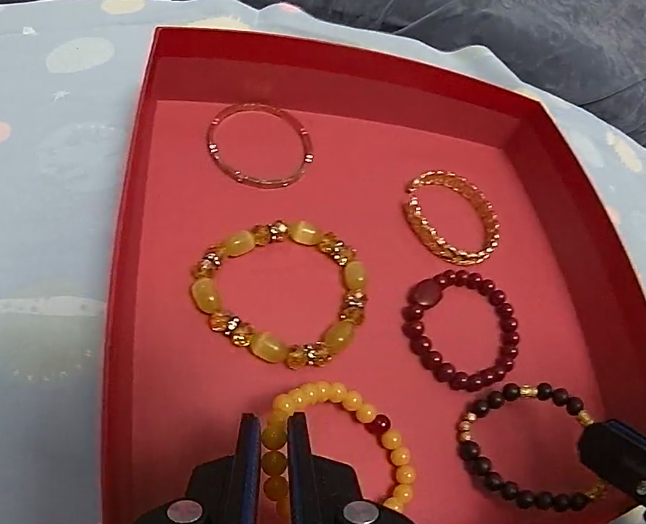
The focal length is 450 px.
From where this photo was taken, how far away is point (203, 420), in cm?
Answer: 14.2
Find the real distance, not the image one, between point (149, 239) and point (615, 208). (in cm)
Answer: 36.3
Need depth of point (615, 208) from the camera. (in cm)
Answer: 32.6
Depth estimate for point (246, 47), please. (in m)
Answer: 0.208
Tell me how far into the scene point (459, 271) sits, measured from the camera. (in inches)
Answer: 8.3
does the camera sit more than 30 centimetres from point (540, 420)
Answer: No.
